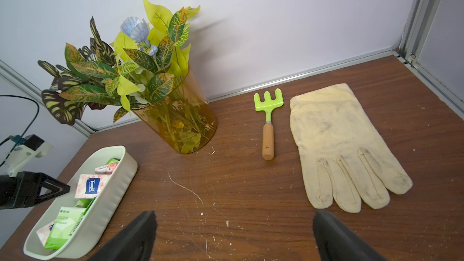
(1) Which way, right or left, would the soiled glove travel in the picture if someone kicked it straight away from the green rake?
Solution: Right.
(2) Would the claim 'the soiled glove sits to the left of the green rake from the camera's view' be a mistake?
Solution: Yes.
